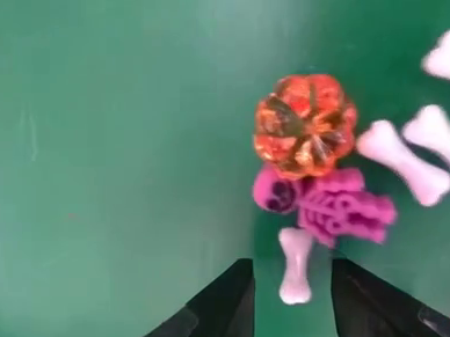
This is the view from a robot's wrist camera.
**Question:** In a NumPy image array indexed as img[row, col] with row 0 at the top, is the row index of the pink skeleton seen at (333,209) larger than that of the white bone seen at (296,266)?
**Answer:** No.

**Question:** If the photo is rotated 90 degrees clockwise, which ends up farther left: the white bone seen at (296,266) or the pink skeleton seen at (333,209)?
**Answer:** The white bone.

